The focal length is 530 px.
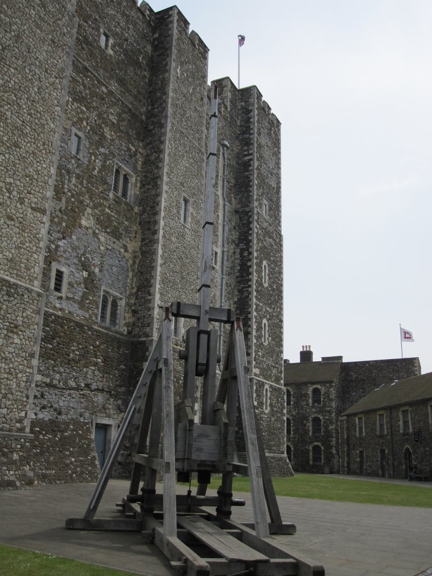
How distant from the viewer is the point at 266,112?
32.3m

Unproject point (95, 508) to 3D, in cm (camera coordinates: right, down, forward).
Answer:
(-158, 288, 694)

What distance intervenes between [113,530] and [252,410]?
2414 mm

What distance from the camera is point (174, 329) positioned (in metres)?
19.3

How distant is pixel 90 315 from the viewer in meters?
16.7

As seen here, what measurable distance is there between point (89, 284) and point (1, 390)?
5272 millimetres

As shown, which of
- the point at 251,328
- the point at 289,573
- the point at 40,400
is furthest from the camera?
the point at 251,328

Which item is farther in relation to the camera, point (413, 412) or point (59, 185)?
point (413, 412)

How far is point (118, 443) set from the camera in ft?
25.0

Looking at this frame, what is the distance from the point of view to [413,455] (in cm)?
3284

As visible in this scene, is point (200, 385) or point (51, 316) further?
point (200, 385)

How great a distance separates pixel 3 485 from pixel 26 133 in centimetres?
887

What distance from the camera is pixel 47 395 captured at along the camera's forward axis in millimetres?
14562

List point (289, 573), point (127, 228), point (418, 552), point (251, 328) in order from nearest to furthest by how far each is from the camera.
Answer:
point (289, 573)
point (418, 552)
point (127, 228)
point (251, 328)

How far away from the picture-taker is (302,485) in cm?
2034

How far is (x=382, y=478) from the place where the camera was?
113 ft

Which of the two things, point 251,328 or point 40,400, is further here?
point 251,328

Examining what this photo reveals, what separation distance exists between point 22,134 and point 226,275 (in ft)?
47.7

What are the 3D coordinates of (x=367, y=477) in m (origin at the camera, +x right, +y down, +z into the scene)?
(10.30, 12.86, 36.09)

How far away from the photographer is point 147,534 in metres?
6.44

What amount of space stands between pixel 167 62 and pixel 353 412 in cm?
3065

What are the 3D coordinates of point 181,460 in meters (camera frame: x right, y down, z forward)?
(-0.44, 2.19, 6.75)

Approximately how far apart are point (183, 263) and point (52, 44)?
342 inches
